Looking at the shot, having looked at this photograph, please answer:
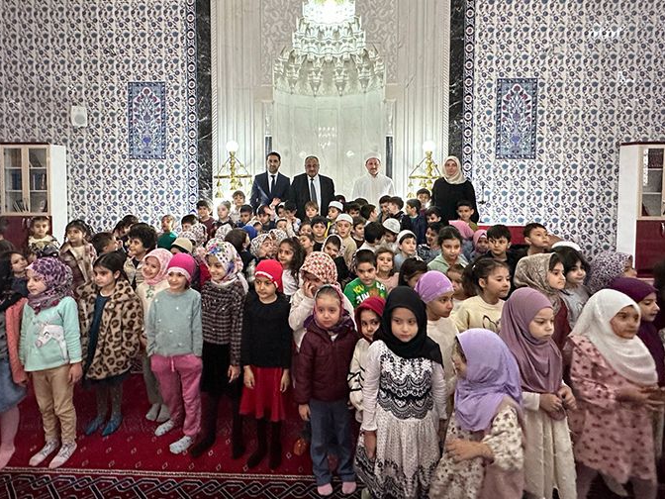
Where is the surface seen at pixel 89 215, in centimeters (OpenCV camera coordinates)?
(-394, -55, 970)

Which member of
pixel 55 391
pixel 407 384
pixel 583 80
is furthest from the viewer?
pixel 583 80

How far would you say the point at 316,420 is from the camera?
10.1 ft

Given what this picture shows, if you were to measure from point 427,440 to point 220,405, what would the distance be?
205cm

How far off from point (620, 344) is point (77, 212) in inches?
350

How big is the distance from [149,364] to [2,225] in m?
2.60

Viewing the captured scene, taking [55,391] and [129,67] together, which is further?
[129,67]

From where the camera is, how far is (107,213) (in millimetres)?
9706

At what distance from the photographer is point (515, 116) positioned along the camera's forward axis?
940 centimetres

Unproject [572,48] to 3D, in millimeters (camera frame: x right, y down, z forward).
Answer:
(3699, -3105, 9303)

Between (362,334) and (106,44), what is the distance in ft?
27.3

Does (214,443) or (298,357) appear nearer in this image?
(298,357)

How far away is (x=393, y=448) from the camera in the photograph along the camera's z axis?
2.66 metres

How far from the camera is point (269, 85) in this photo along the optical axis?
380 inches

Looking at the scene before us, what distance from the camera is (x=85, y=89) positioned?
9.55 metres

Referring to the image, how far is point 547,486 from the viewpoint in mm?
2660

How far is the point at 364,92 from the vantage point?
1023 centimetres

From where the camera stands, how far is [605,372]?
2.78m

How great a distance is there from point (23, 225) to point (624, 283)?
8.61 meters

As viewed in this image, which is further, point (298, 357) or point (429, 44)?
point (429, 44)

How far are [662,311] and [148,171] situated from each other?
8081 mm

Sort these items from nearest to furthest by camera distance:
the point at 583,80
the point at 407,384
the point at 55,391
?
the point at 407,384 < the point at 55,391 < the point at 583,80

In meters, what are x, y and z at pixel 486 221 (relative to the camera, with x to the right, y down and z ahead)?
(2.42, -0.44, 9.47)
